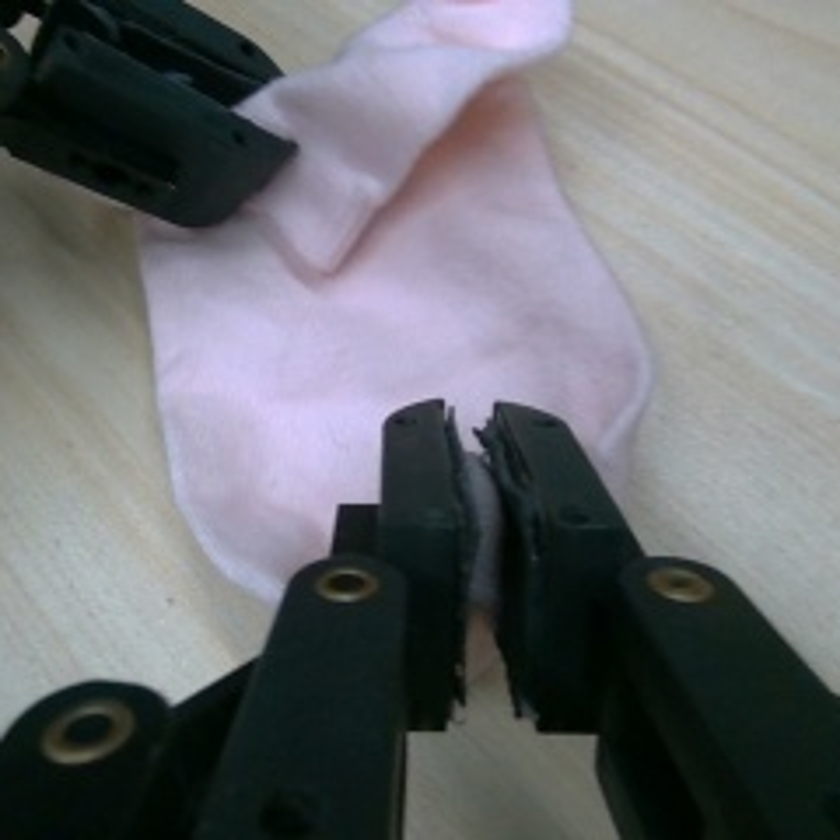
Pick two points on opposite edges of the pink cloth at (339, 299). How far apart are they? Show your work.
Real size: about 7.6 cm
Edge pixels: (155, 341), (585, 244)
Apparent size = sqrt((585 - 155)^2 + (341 - 244)^2) = 441 px
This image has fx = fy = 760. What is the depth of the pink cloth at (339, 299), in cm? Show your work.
Depth = focal length * real size / apparent size = 760 * 7.6 / 441 = 13.1 cm
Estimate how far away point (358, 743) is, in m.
0.051
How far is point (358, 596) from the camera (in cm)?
6.6
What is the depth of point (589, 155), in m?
0.140
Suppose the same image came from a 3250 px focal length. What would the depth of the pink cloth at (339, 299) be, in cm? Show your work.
Depth = focal length * real size / apparent size = 3250 * 7.6 / 441 = 56.0 cm
